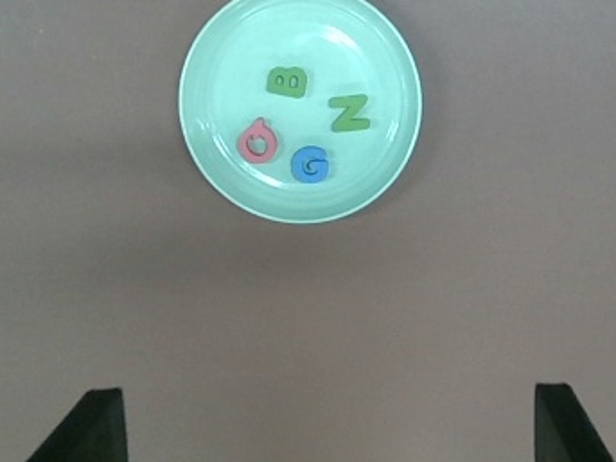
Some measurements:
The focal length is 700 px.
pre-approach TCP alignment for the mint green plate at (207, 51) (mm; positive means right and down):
[-124, -89]
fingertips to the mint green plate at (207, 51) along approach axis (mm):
421
